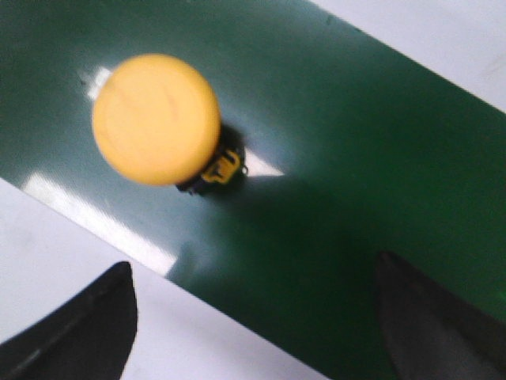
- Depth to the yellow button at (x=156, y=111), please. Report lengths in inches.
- Close to 4.6 in.
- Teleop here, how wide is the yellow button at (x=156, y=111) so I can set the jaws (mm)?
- I'd estimate 39 mm.
